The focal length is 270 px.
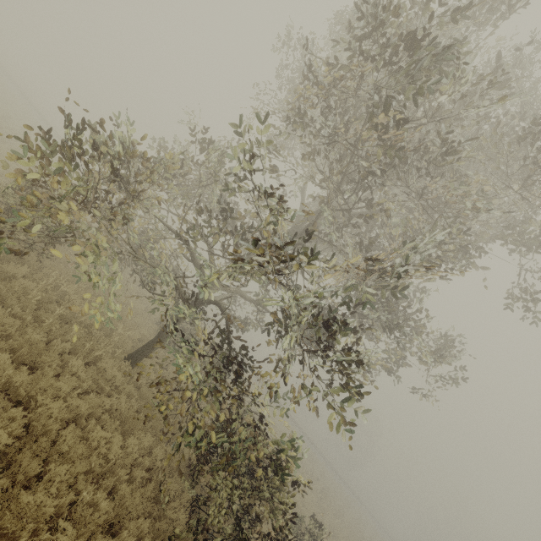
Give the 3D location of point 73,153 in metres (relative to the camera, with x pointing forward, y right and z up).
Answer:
(5.95, -4.33, 2.58)

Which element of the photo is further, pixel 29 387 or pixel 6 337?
pixel 6 337

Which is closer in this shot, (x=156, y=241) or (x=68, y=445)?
(x=68, y=445)

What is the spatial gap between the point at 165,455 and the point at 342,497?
3258cm

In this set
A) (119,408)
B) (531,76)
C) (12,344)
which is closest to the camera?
(12,344)

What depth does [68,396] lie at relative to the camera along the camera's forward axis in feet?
21.3

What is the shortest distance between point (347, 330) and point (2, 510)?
19.9 ft

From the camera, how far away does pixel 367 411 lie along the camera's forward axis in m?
4.95

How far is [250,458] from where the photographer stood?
19.0ft

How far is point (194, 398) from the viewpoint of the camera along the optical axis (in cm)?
588

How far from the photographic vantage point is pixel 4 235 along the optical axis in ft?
28.0

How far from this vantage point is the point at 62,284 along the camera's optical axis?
419 inches

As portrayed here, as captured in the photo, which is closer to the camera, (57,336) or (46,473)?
(46,473)

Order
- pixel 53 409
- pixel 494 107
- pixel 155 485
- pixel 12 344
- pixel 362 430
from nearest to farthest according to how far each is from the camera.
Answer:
pixel 494 107, pixel 53 409, pixel 12 344, pixel 155 485, pixel 362 430

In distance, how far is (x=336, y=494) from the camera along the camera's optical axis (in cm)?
2845

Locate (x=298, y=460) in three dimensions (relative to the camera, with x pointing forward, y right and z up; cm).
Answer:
(589, 62, -413)

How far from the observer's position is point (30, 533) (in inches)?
162

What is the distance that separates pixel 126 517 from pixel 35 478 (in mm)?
2084

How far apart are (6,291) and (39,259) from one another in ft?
8.96

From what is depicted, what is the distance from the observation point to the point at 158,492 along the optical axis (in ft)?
23.7

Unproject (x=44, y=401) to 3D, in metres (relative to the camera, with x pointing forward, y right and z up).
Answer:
(5.79, -4.84, -2.82)
